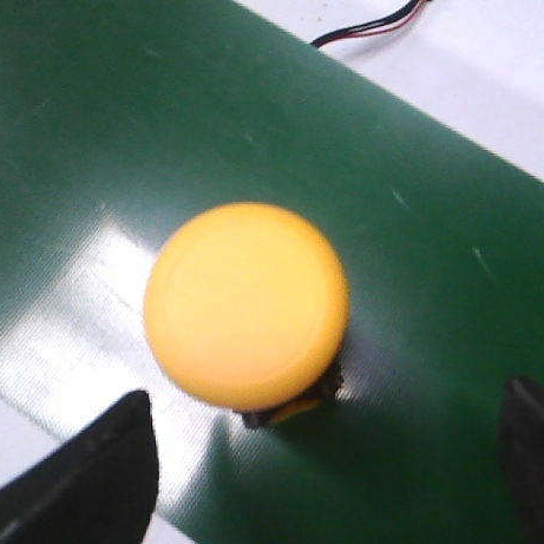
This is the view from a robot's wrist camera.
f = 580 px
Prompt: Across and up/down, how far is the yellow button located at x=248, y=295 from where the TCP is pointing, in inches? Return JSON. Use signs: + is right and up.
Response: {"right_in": -0.7, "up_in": 1.1}

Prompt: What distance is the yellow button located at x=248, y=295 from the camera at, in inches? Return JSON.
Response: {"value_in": 4.3}

